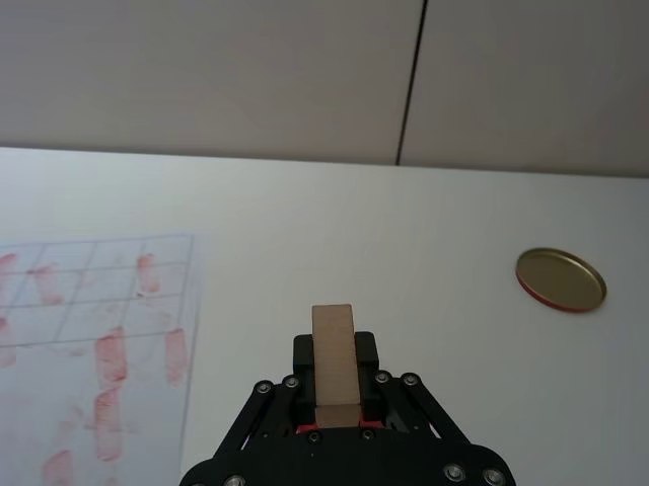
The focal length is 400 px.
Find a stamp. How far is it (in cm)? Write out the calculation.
Location: (334, 349)
Edge pixels: (313, 367), (357, 365)
Span in the image = √((357 - 313)² + (367 - 365)²) = 44 px
True span ≈ 1.8 cm
Depth = focal length · true span / span in the image = 400 · 1.8 / 44 = 16.4 cm
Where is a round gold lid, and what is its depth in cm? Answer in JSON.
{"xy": [560, 280], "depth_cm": 30.0}
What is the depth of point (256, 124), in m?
0.389
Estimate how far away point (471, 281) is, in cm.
30.1
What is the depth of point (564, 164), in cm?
40.3
